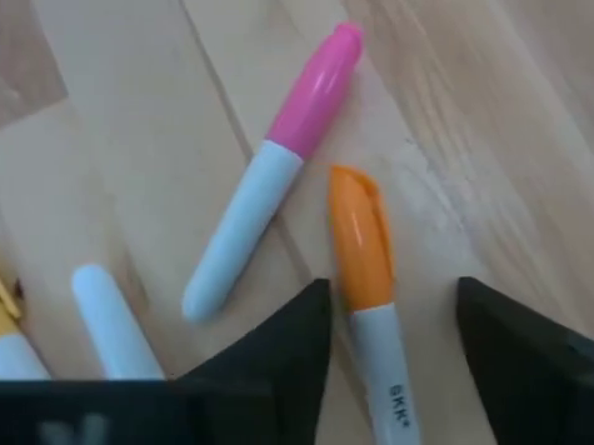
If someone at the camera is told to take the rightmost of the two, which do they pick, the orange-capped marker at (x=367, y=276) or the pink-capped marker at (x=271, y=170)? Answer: The orange-capped marker
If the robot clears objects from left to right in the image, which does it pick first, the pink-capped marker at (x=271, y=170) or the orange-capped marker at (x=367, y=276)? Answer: The pink-capped marker
